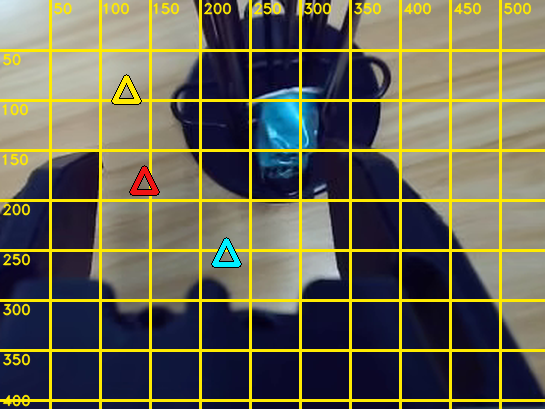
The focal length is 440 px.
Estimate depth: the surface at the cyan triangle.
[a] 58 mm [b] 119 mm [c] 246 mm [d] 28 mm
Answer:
[c]
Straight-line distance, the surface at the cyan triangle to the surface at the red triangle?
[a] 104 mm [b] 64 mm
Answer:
[b]
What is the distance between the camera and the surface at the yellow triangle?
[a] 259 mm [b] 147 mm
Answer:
[a]
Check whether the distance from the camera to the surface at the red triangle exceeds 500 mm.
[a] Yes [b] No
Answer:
[b]
